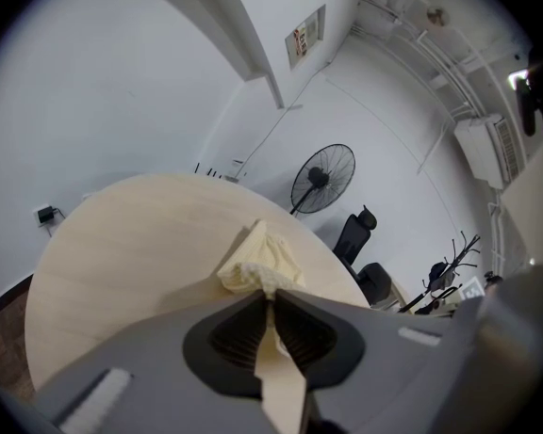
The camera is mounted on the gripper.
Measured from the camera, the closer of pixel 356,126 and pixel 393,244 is pixel 356,126.
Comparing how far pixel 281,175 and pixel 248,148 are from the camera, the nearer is pixel 248,148.
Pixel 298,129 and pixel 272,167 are 0.53 meters apart.
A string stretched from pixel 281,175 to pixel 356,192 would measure 0.93 meters.
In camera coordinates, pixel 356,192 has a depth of 1.56 meters.
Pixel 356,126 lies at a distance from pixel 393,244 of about 1.60 meters.
